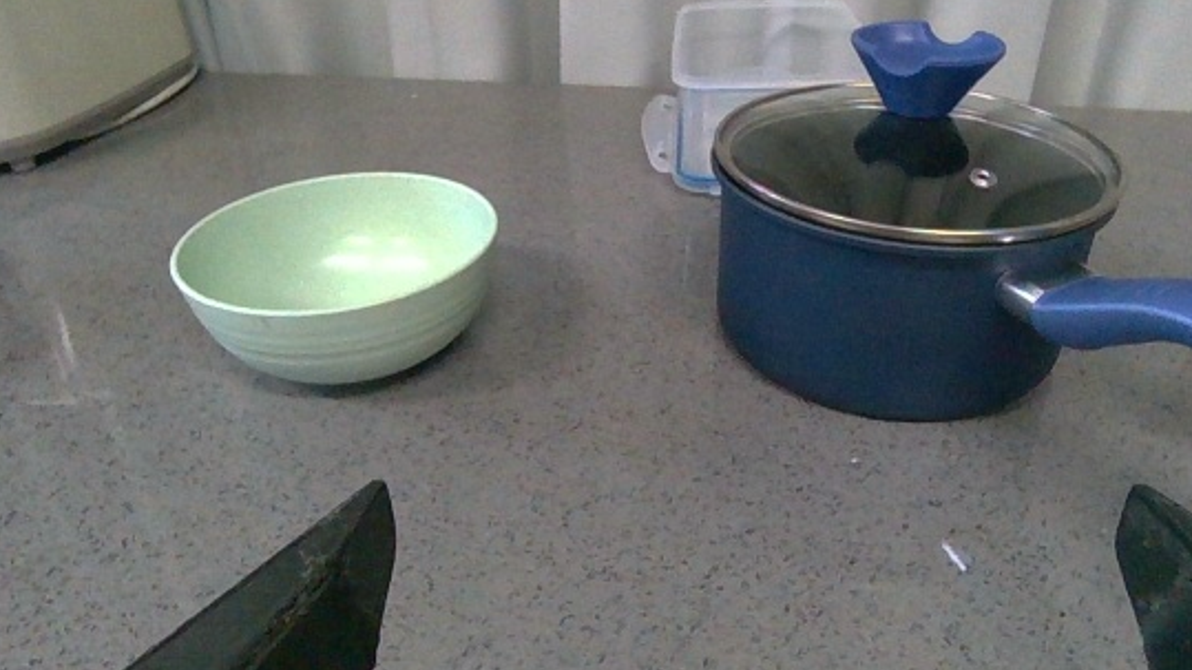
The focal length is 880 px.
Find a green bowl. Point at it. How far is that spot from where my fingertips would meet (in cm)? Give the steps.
Where the fingertips would meet: pixel (735, 506), depth ≈ 10.0 cm
Green bowl: pixel (343, 277), depth ≈ 43.5 cm
Forward = object depth - fingertip depth = 43.5 - 10.0 = 33.5 cm
Right of the fingertips ≈ -16.7 cm
Down from the fingertips ≈ -3.8 cm
Total distance = sqrt(forward^2 + right^2 + down^2) = sqrt(33.5^2 + (-16.7)^2 + (-3.8)^2) = 37.6 cm
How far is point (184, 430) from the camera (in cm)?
35.4
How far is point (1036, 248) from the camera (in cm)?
31.0
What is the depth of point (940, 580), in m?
0.289
